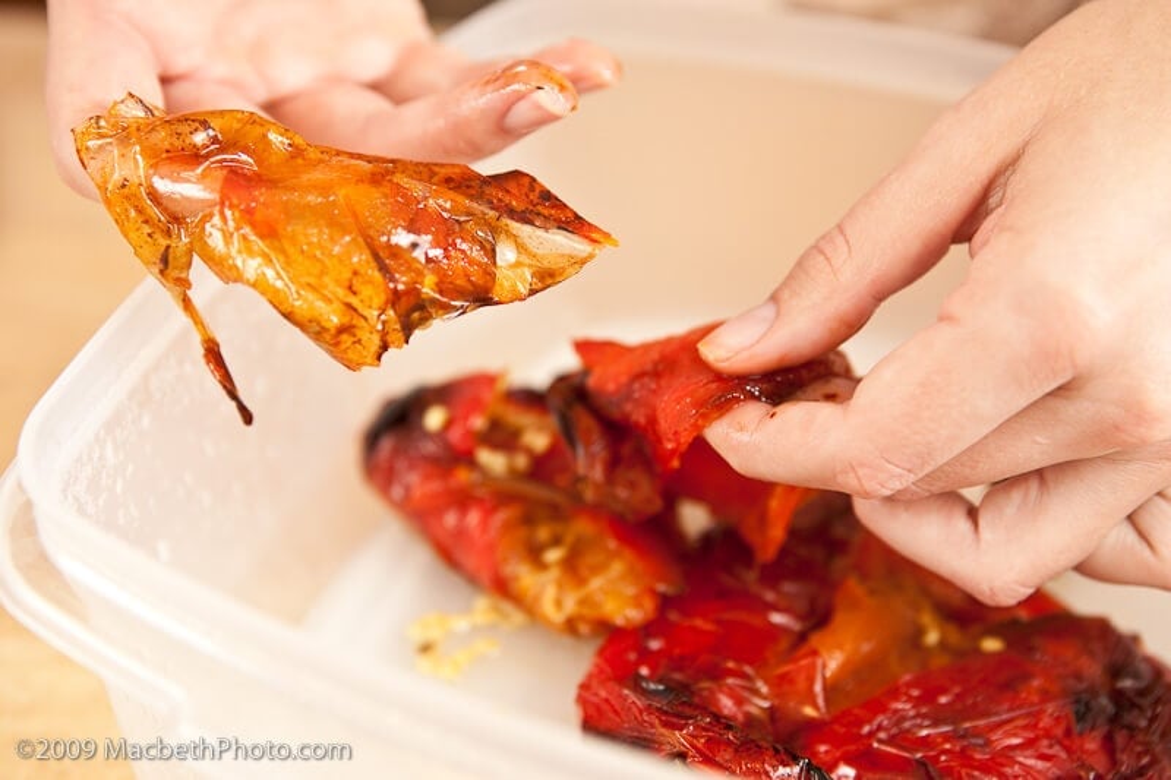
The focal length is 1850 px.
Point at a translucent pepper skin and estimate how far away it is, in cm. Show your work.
Position in the image: (324, 227)
Opposite edges: (87, 170), (574, 271)
Span in the image = √((574 − 87)² + (271 − 170)²) = 497 px
True span ≈ 9.3 cm
Depth = focal length × true span ÷ span in the image = 1850 × 9.3 ÷ 497 = 34.6 cm
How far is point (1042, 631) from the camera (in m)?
0.414
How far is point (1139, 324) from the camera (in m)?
0.321
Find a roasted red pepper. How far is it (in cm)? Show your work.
Position in the image: (513, 507)
Opposite edges: (387, 404), (653, 615)
Span in the image = √((653 − 387)² + (615 − 404)²) = 340 px
True span ≈ 8.6 cm
Depth = focal length × true span ÷ span in the image = 1850 × 8.6 ÷ 340 = 46.8 cm
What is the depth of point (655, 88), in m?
0.538
